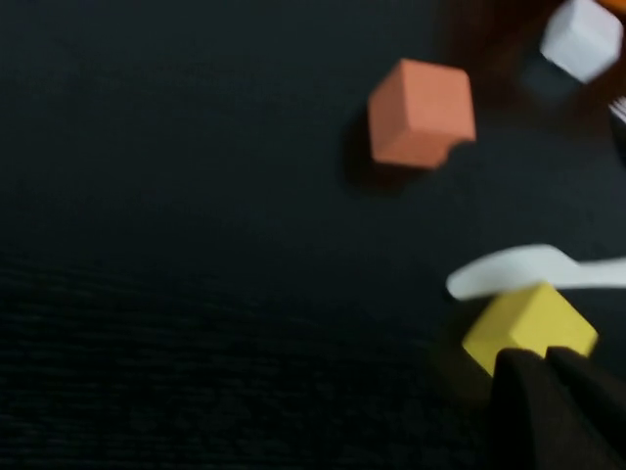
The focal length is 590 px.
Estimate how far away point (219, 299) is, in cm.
24.9
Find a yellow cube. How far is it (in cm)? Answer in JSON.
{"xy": [528, 327], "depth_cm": 25.1}
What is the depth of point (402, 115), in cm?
28.3
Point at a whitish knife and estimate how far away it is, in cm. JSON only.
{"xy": [528, 272], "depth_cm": 30.0}
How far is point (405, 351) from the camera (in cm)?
26.9
